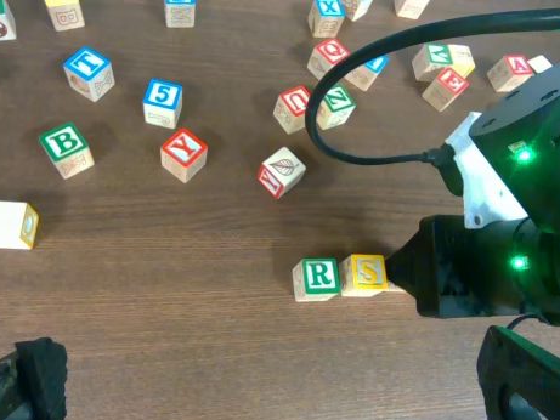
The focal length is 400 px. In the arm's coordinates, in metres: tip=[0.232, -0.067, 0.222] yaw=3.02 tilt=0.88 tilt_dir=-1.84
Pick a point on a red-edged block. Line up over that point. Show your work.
Red-edged block: at (182, 151)
Going straight down, the gripper lands at: (204, 379)
Gap right in the image: about -0.032 m
Gap up in the image: about 0.185 m
Image right, in the arm's axes = (cos(yaw), sin(yaw)) = (cos(3.02), sin(3.02)) = (-0.993, 0.121)
Image up, in the arm's axes = (-sin(yaw), cos(yaw)) = (-0.121, -0.993)
Move = gap right * image right + gap up * image up = -0.032 * (-0.993, 0.121) + 0.185 * (-0.121, -0.993) = (0.009, -0.188) m
New position = tip + move = (0.232, -0.067) + (0.009, -0.188) = (0.241, -0.255) m
Distance to move = sqrt(0.009^2 + (-0.188)^2) = 0.188 m
Lined up already (within 0.02 m)? 0.188 >= 0.02, so no
